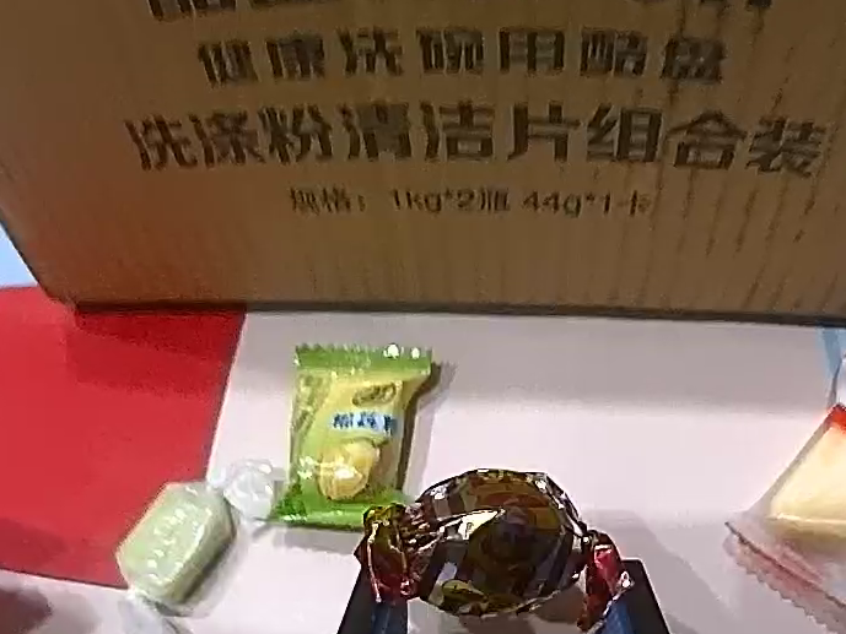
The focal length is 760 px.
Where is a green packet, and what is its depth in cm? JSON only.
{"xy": [355, 434], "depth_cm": 15.1}
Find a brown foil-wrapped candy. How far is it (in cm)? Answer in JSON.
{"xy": [496, 545], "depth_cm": 10.9}
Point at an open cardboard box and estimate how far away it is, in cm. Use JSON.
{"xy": [490, 26], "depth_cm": 11.2}
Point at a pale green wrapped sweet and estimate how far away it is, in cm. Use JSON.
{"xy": [174, 545], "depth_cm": 14.3}
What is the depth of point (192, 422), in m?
0.169
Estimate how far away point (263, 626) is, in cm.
14.2
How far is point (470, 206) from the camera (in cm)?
14.7
